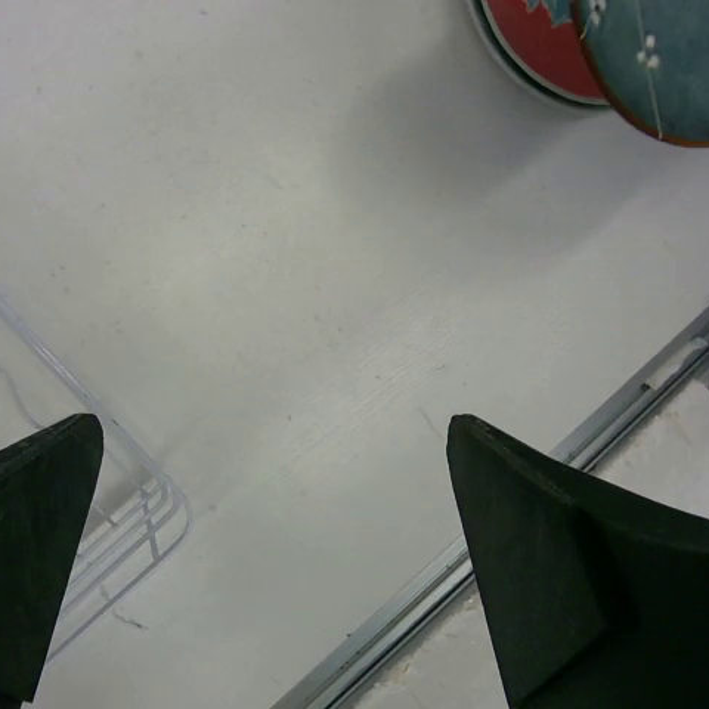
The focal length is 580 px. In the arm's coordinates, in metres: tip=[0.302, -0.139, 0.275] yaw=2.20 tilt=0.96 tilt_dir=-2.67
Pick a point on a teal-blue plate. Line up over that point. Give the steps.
Teal-blue plate: pixel (690, 65)
Where the gripper would land: (205, 406)
Error right in the image ≈ 0.241 m
Error up in the image ≈ 0.180 m
Image right, in the arm's axes = (cos(yaw), sin(yaw)) = (cos(2.20), sin(2.20)) = (-0.589, 0.808)
Image up, in the arm's axes = (-sin(yaw), cos(yaw)) = (-0.808, -0.589)
Move = error right * image right + error up * image up = 0.241 * (-0.589, 0.808) + 0.180 * (-0.808, -0.589) = (-0.287, 0.089) m
Goal = tip + move = (0.302, -0.139) + (-0.287, 0.089) = (0.015, -0.050) m
Distance to move = sqrt((-0.287)^2 + 0.089^2) = 0.300 m
Lined up before the move (within 0.02 m)? 0.300 >= 0.02, so no
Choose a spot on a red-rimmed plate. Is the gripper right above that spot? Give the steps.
Red-rimmed plate: pixel (542, 45)
Where the gripper would land: (205, 406)
Error right in the image ≈ 0.253 m
Error up in the image ≈ 0.277 m
Image right, in the arm's axes = (cos(yaw), sin(yaw)) = (cos(2.20), sin(2.20)) = (-0.589, 0.808)
Image up, in the arm's axes = (-sin(yaw), cos(yaw)) = (-0.808, -0.589)
Move = error right * image right + error up * image up = 0.253 * (-0.589, 0.808) + 0.277 * (-0.808, -0.589) = (-0.373, 0.041) m
Goal = tip + move = (0.302, -0.139) + (-0.373, 0.041) = (-0.071, -0.098) m
Distance to move = sqrt((-0.373)^2 + 0.041^2) = 0.375 m
Lined up (within 0.02 m)? 0.375 >= 0.02, so no
